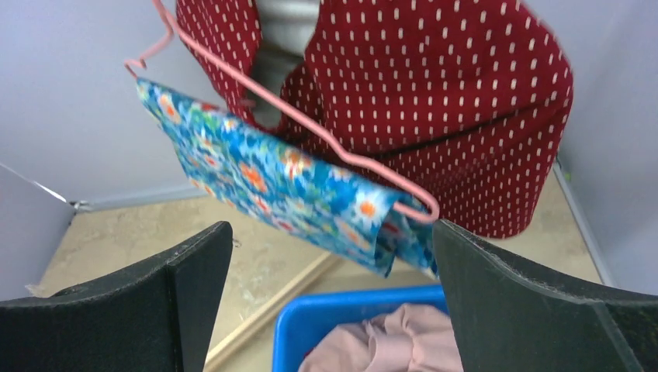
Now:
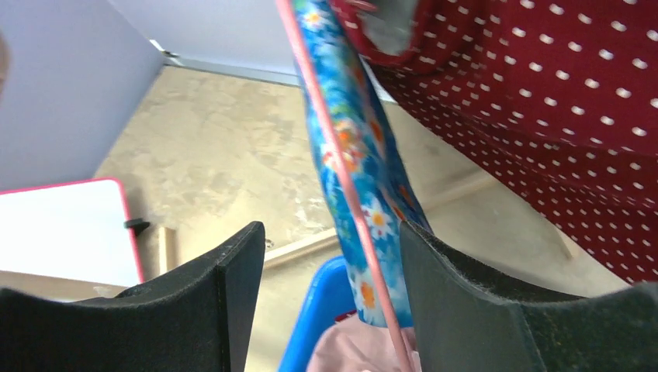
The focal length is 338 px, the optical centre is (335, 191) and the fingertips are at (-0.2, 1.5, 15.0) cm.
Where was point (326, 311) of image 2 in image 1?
[292, 352]
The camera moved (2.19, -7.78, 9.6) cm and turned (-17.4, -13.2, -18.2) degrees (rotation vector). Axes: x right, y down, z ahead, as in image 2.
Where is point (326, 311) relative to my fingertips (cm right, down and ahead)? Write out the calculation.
In image 1: (292, 352)
Lens distortion: small
With the camera's turn undone = (292, 352) rotated by (17.4, 13.2, 18.2) degrees = (342, 231)
Shift in y = 231 − 311 = -80 px
Pixels from centre = 231 − 191 = 40 px
Depth = (focal length × move down − pixels from centre × move ahead) ÷ shift = (338 × (-7.78) − 40 × 9.6) ÷ (-80) = (-2629.64 − 384) ÷ (-80) = -3013.64 ÷ (-80) = 37.7 cm
Right of the camera ≈ -1.0 cm
Down from the camera ≈ 13.5 cm
From the fingertips = (right, down, depth) − fingertips = (-1.0, 13.5, 37.7) − (-0.2, 1.5, 15.0) = (-0.8, 12.0, 22.7) cm
Would the fingertips close on that exact spot? no
